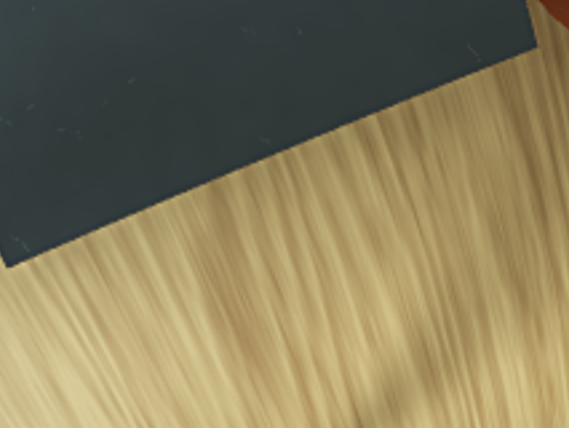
### What's the range from the camera to pixel column 396, row 338?
1. 11.3 inches 2. 6.1 inches 3. 21.0 inches
2

### Which is nearer to the camera, would you say: pixel column 369, row 303 or the block seen at column 209, row 22?
1. the block seen at column 209, row 22 2. pixel column 369, row 303
1

### distance camera pixel column 244, row 319
1. 2.6 inches 2. 3.8 inches 3. 5.7 inches
3

### Can you tell if pixel column 161, row 298 is more than 3 inches away from the camera?
1. No 2. Yes
2

